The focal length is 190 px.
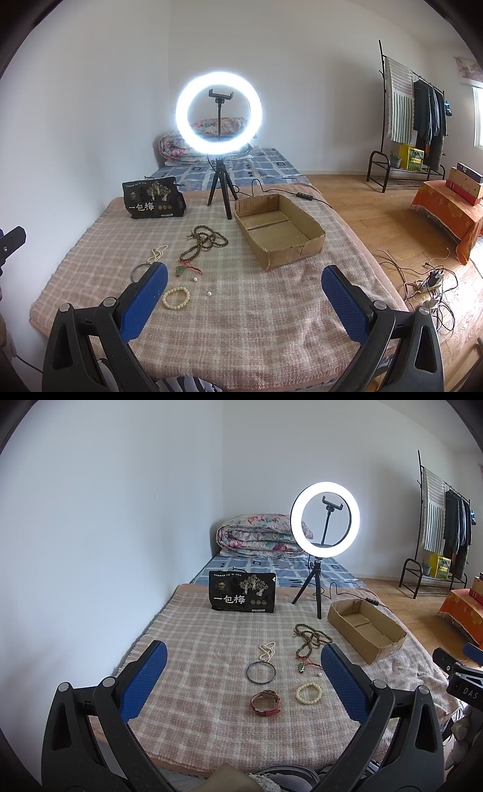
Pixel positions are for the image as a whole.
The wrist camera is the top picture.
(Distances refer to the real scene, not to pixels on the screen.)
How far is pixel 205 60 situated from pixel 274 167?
132.0cm

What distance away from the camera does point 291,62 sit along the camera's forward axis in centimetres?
138.3

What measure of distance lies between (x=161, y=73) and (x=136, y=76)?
0.518 metres

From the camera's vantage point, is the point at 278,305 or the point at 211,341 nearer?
the point at 211,341

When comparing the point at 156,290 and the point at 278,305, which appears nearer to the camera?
the point at 156,290

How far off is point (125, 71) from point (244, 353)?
1.357 metres

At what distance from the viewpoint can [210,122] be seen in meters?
1.265

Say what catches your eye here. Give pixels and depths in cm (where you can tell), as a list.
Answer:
- empty cardboard box (279, 230): 52.8 cm
- tripod (220, 173): 61.3 cm
- cream bead bracelet (177, 297)
- power strip (428, 280)
- pearl strand (158, 252)
- black printed pouch (152, 197): 61.6 cm

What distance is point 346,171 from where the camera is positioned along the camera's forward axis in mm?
1973

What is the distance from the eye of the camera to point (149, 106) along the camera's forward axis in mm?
1115

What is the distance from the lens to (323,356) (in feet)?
0.692

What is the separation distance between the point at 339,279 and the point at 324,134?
6.784ft

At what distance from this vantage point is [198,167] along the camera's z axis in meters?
1.250

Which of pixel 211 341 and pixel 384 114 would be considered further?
pixel 384 114

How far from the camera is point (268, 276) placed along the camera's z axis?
1.286ft

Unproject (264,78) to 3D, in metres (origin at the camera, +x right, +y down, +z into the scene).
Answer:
(0.206, -1.289, 1.480)

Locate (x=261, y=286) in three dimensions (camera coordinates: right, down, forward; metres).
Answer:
(0.039, 0.162, 0.368)

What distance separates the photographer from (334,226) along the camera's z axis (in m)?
0.532
